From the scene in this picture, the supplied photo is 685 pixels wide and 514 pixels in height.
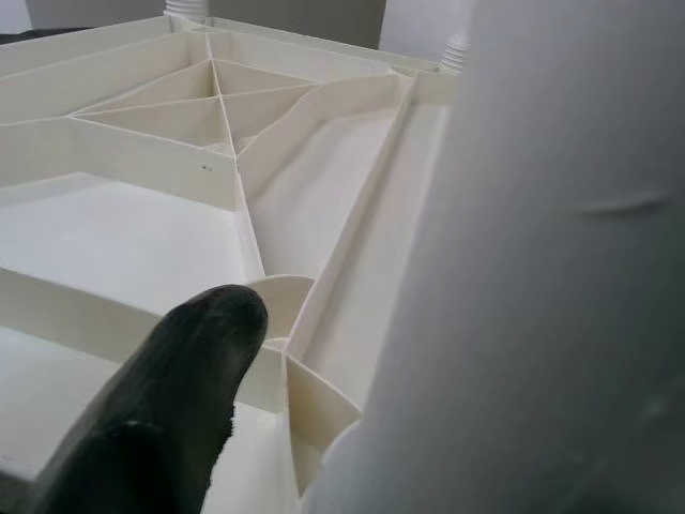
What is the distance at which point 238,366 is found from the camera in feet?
0.25

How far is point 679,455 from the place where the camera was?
105 mm

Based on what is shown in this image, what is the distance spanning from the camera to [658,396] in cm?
11.9

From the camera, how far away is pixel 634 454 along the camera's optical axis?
11.9cm

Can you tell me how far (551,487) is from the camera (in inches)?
4.83

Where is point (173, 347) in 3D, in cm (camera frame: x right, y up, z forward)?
(-2.8, -1.6, 7.3)

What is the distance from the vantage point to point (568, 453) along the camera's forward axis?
0.13 meters

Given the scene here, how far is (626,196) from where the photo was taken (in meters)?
0.15

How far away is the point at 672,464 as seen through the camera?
0.371 feet

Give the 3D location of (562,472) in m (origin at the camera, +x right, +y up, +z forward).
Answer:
(0.064, -0.064, 0.124)

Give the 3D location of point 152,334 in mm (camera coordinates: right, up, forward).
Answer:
(-36, -16, 82)

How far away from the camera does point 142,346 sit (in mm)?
80
